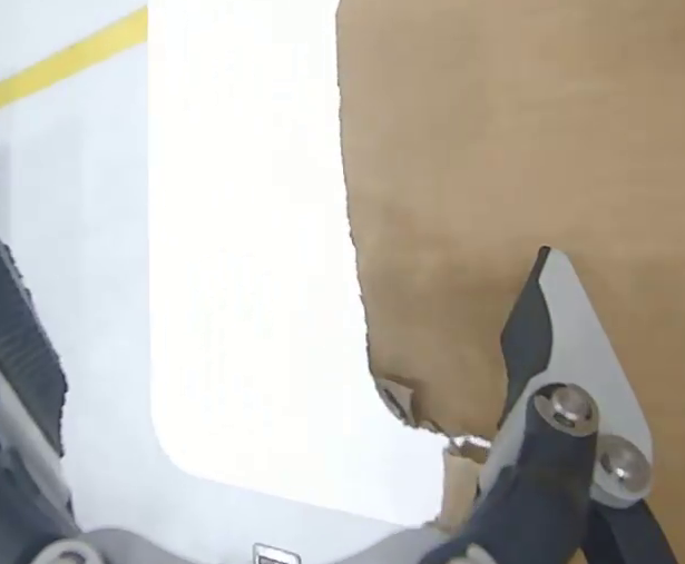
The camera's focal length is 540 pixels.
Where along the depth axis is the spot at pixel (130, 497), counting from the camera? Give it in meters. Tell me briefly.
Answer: About 1.286 meters.
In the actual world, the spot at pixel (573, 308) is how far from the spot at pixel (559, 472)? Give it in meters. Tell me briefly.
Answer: approx 0.038 meters
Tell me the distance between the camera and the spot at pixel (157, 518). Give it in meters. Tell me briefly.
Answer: Roughly 1.246 meters.
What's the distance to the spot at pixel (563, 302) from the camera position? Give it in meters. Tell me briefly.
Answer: Looks like 0.108 meters.
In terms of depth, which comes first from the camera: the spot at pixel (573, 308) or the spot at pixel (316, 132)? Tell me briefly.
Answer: The spot at pixel (573, 308), by the look of it.
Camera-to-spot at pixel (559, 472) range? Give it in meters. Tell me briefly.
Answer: The depth is 0.080 meters.
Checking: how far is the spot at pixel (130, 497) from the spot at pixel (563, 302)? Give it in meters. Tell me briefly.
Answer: Roughly 1.403 meters in a straight line.
